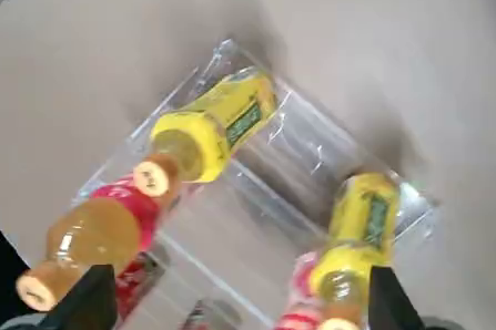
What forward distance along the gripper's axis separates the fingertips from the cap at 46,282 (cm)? About 12.0cm.
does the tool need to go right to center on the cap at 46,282 No.
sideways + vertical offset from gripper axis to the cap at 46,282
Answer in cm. 14.2cm to the left / 6.6cm down.
